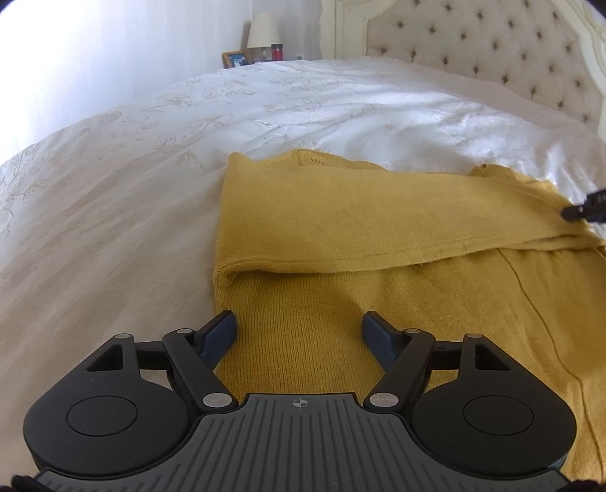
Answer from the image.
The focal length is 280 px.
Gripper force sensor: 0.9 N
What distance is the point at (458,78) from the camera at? ~0.821 m
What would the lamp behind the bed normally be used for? It is normally used to light up the area beside the bed.
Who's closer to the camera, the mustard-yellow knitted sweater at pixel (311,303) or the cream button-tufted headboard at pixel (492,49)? the mustard-yellow knitted sweater
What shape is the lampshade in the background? A cone with its top cut off
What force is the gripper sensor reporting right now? The gripper force sensor is reporting 0.9 N.
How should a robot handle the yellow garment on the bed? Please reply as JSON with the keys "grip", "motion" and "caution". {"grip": "gently pinch the fabric at an edge or corner", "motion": "lift and move it slowly", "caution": "avoid snagging or stretching the fabric"}
